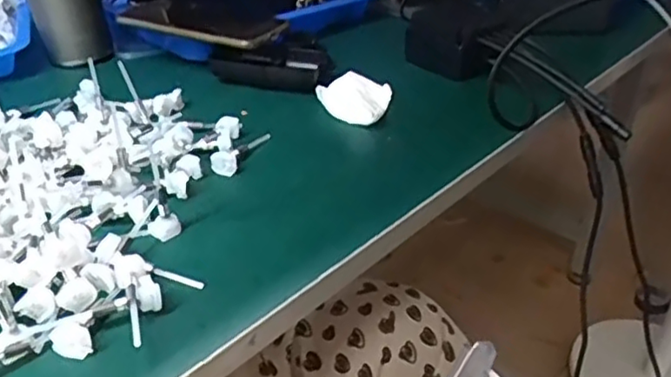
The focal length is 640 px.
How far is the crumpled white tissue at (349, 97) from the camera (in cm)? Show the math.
Opposite edges: (317, 85), (387, 111)
Real size ≈ 6.4 cm
Size in the image = √((387 - 317)² + (111 - 85)²) = 75 px
Depth = focal length × real size / size in the image = 640 × 6.4 / 75 = 54.6 cm
